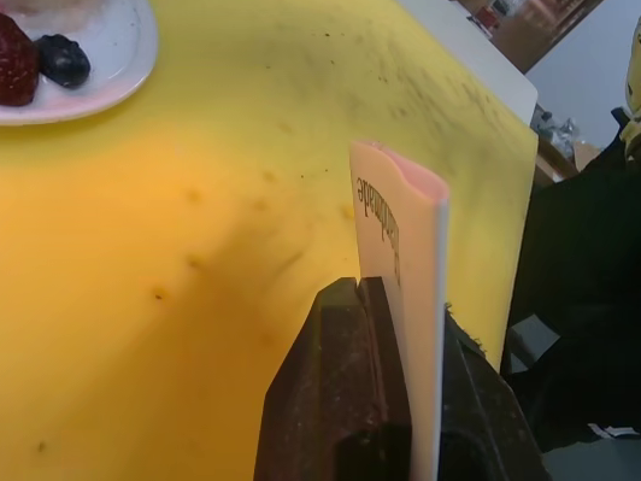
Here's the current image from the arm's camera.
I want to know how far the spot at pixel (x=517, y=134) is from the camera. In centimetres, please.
36.3

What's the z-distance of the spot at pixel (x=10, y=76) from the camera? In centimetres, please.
11.0

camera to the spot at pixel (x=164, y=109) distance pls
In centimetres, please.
16.1

